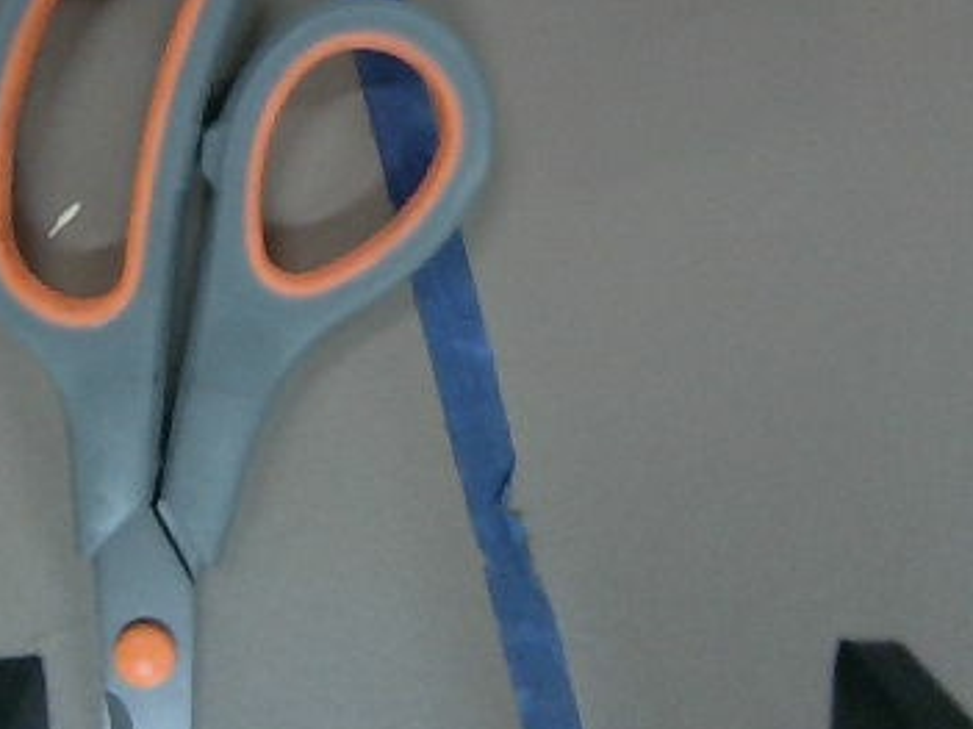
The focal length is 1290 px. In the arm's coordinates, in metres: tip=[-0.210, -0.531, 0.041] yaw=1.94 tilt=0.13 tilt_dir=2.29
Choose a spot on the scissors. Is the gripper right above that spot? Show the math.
Scissors: at (159, 431)
Where the gripper would land: (374, 557)
Error right in the picture ~ -0.034 m
Error up in the picture ~ 0.023 m
Picture right, in the arm's axes = (cos(yaw), sin(yaw)) = (cos(1.94), sin(1.94)) = (-0.361, 0.933)
Picture up, in the arm's axes = (-sin(yaw), cos(yaw)) = (-0.933, -0.361)
Move = error right * picture right + error up * picture up = -0.034 * (-0.361, 0.933) + 0.023 * (-0.933, -0.361) = (-0.009, -0.040) m
New position = tip + move = (-0.210, -0.531) + (-0.009, -0.040) = (-0.219, -0.571) m
Distance to move = sqrt((-0.009)**2 + (-0.040)**2) = 0.041 m
Lined up (within 0.02 m)? 0.041 >= 0.02, so no
